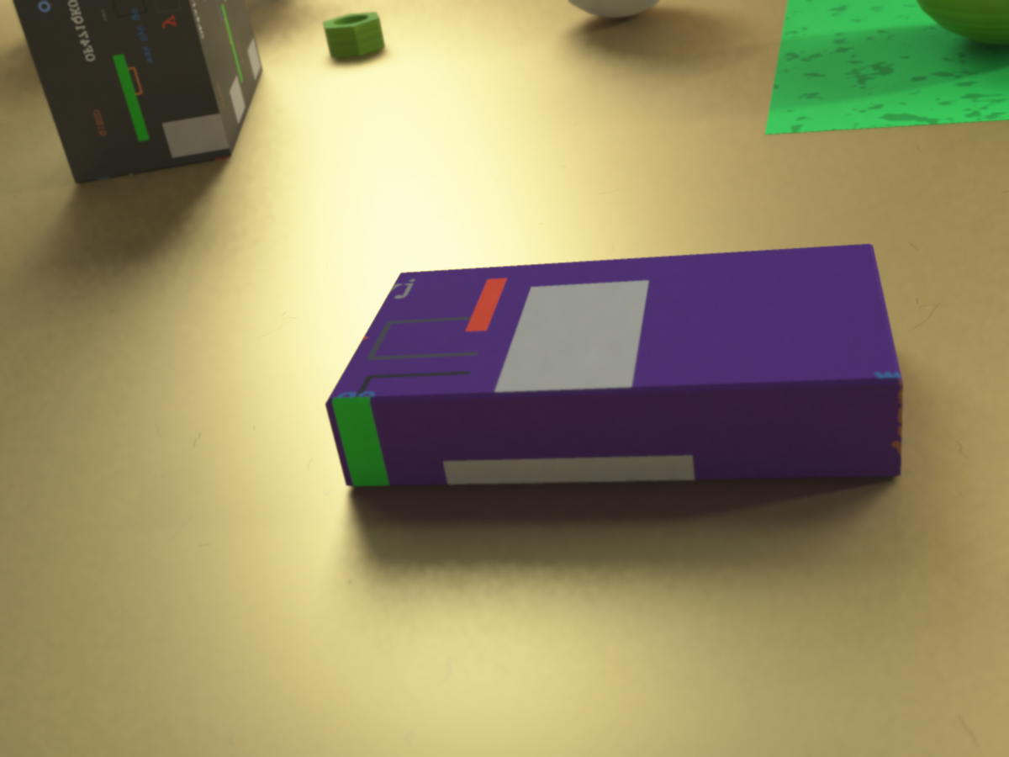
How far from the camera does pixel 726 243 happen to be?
11.99 inches

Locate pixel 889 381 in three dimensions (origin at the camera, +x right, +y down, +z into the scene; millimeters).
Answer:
(65, 1, 199)

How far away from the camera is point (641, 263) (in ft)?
0.83

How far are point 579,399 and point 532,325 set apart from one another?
0.096ft

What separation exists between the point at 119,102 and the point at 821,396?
1.004ft

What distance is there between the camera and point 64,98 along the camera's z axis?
1.368ft

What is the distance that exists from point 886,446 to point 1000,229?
0.363 feet

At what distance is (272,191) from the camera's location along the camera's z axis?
15.49 inches

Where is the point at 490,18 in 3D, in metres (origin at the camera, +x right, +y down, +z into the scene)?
(-0.007, -0.173, 0.568)

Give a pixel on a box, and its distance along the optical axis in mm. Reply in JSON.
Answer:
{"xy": [626, 373], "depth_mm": 214}

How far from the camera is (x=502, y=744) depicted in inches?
6.63

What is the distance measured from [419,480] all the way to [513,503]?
0.065 ft

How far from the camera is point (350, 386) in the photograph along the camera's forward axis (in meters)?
0.23

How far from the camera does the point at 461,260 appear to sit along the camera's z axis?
320 millimetres

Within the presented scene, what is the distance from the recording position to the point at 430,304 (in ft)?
0.82

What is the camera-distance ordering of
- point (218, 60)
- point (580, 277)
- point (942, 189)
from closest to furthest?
point (580, 277)
point (942, 189)
point (218, 60)

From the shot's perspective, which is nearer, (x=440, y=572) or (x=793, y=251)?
(x=440, y=572)

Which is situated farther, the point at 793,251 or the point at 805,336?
the point at 793,251
